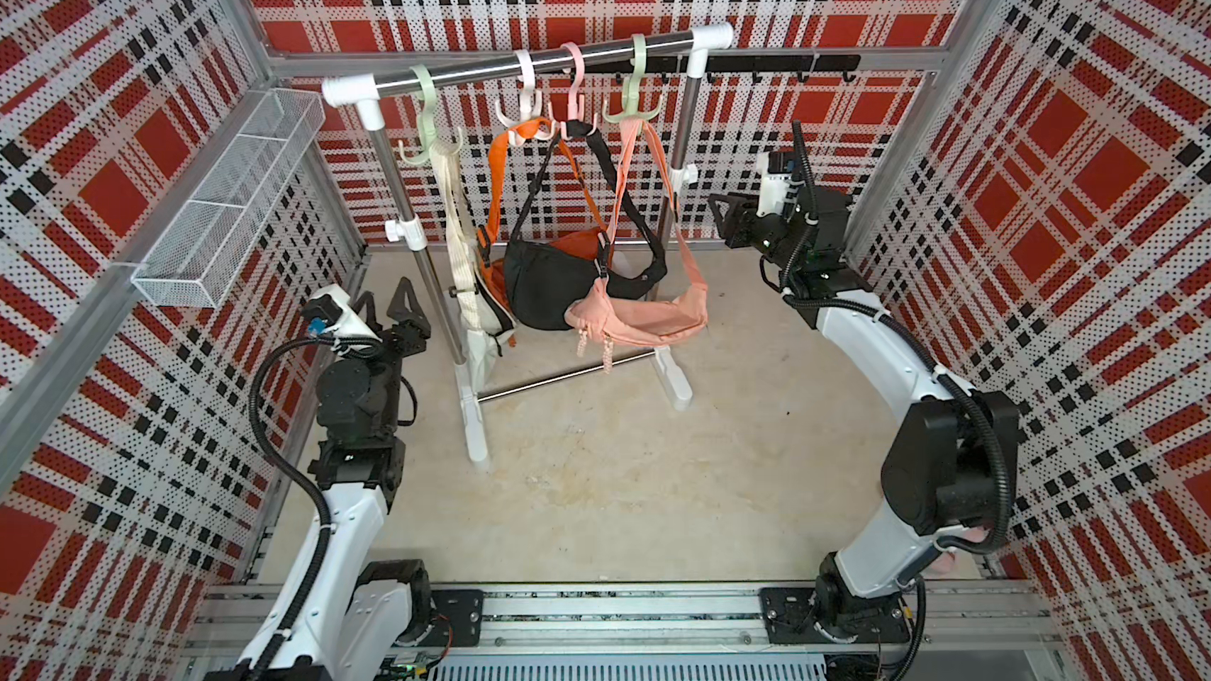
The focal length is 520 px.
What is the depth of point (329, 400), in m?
0.54
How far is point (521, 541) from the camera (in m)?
0.83
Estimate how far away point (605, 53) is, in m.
0.60
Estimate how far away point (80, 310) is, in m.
0.58
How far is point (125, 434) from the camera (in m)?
0.65
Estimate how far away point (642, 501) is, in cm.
86.4
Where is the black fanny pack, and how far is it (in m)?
(542, 284), 0.834 m
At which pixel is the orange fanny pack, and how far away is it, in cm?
(494, 266), 83.4 cm
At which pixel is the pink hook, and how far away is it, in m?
(576, 110), 0.650 m
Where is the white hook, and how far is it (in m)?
(530, 103), 0.646 m
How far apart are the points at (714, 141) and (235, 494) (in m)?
1.08
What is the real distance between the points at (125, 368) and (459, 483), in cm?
48.9
